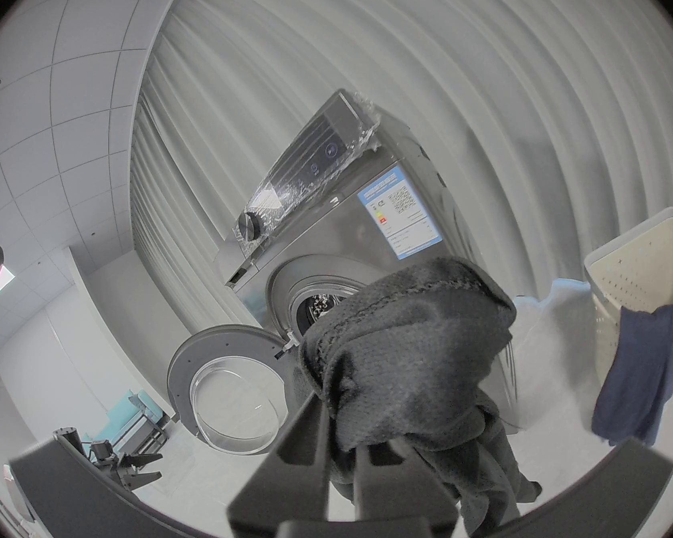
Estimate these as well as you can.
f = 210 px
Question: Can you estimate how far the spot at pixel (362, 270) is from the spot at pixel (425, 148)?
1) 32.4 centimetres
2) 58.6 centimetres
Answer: 2) 58.6 centimetres

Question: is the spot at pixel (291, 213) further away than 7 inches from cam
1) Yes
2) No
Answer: 1) Yes

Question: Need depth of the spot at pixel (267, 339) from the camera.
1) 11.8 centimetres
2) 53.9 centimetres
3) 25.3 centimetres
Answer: 2) 53.9 centimetres

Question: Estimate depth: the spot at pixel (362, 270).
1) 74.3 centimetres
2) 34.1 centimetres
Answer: 2) 34.1 centimetres

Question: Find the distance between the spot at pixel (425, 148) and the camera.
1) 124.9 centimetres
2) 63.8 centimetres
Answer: 2) 63.8 centimetres

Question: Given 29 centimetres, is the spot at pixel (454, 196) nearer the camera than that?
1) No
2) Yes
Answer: 1) No

